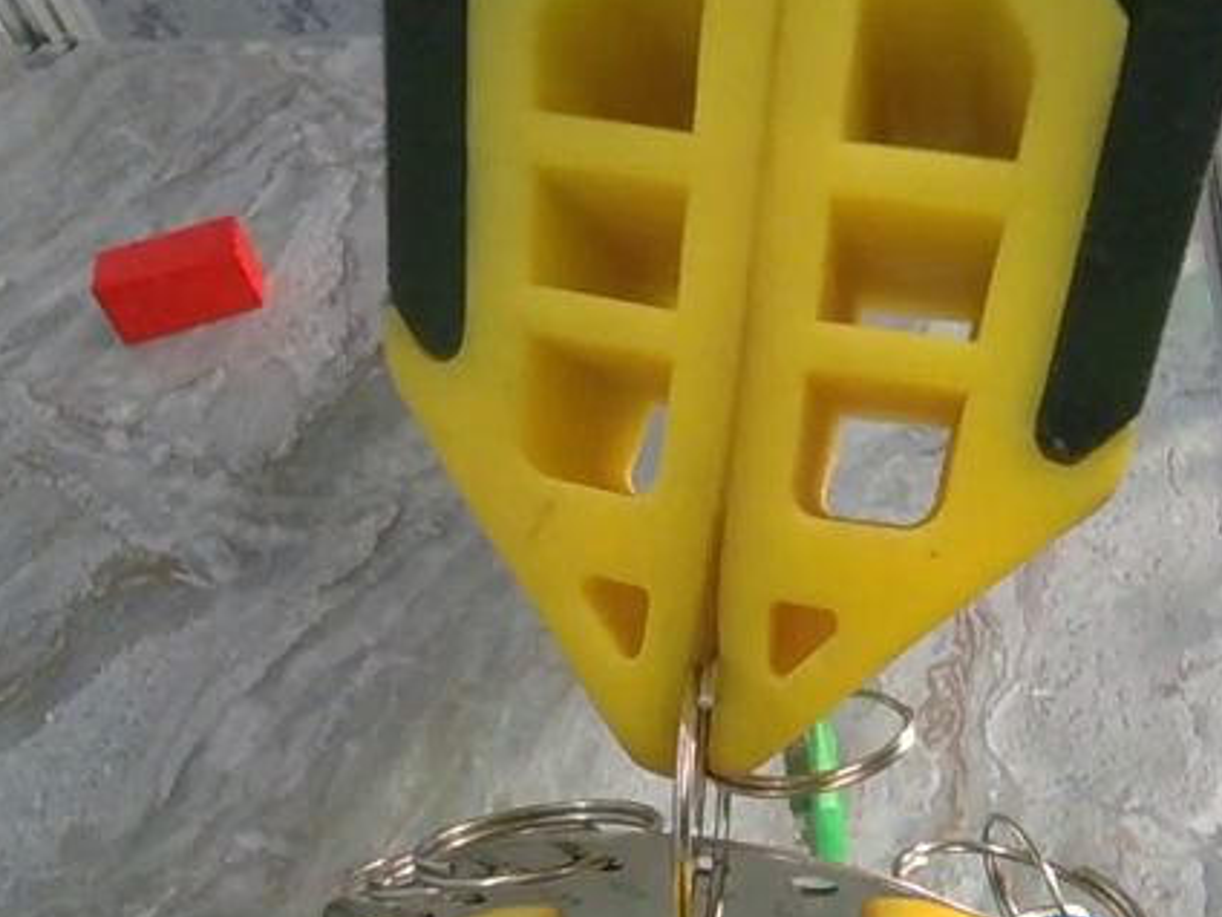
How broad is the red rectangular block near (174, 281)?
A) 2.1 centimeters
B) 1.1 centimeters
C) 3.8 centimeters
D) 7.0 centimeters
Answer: C
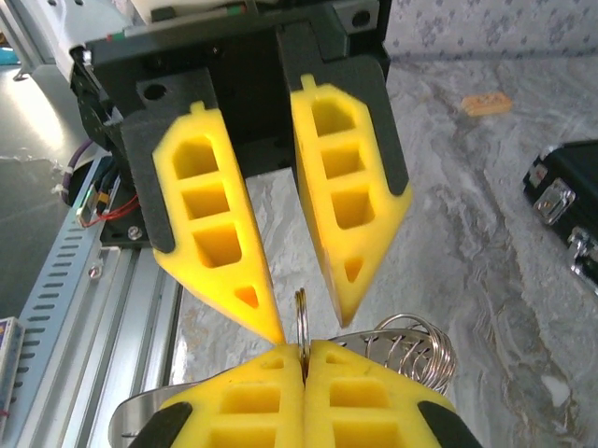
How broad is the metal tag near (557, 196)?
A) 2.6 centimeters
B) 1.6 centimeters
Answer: A
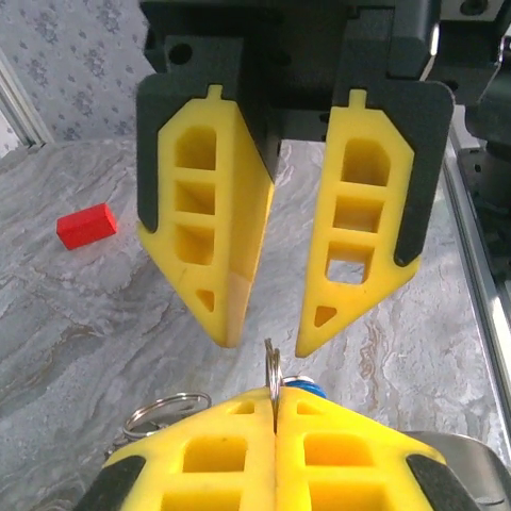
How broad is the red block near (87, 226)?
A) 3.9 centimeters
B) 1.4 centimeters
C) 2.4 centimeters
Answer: A
